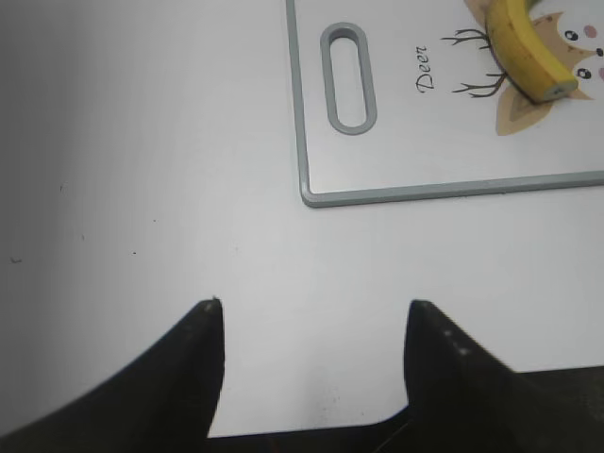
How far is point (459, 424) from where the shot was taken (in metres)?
0.082

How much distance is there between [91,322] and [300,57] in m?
0.274

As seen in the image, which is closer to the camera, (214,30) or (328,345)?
(328,345)

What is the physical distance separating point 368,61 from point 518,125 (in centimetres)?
13.5

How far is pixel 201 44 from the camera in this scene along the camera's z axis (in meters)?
0.424

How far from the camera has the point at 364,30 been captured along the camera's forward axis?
16.36 inches

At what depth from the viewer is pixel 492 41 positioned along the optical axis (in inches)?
15.52

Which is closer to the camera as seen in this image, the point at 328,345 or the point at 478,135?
the point at 328,345

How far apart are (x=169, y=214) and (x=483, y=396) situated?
32.6 cm

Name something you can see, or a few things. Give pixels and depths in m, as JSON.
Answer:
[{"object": "board", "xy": [396, 159], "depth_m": 0.372}]

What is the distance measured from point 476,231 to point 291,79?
0.201m

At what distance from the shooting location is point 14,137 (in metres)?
0.400

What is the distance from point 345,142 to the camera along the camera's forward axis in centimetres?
37.9

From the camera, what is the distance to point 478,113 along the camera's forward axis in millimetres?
383

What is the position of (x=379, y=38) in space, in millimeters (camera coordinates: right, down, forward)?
(67, -154, 412)

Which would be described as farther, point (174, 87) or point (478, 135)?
point (174, 87)

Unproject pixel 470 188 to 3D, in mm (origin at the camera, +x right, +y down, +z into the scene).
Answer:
(129, -18, 360)

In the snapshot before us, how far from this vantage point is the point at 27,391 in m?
0.329
